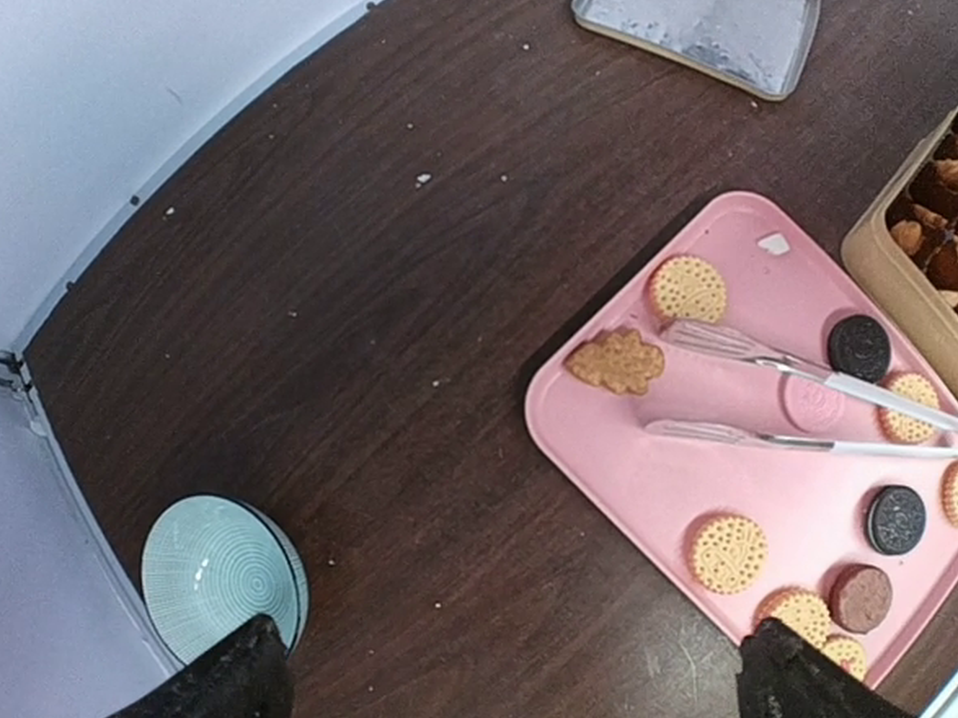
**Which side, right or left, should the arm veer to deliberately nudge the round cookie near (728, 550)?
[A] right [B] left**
A

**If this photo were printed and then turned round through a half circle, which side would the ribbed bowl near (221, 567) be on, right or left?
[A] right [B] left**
A

